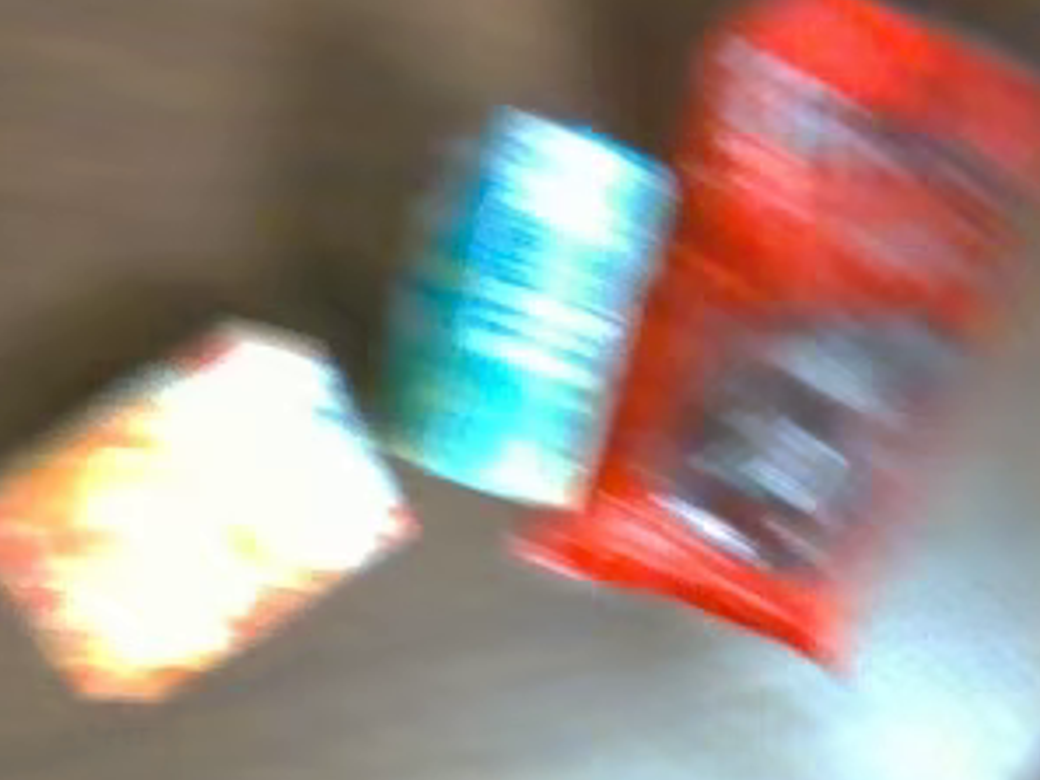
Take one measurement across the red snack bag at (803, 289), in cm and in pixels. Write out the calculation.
Physical size ≈ 15.4 cm
Edges: (675, 596), (916, 22)
Size in pixels = sqrt((916 - 675)^2 + (596 - 22)^2) = 623 px
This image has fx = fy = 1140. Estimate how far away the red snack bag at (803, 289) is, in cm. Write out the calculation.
Distance from the camera = focal length * physical size / size in pixels = 1140 * 15.4 / 623 = 28.2 cm
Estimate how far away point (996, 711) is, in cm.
36.7
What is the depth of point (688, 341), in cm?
27.6
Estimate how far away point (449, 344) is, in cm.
23.9
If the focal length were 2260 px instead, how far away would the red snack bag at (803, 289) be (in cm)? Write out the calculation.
Distance from the camera = focal length * physical size / size in pixels = 2260 * 15.4 / 623 = 55.9 cm
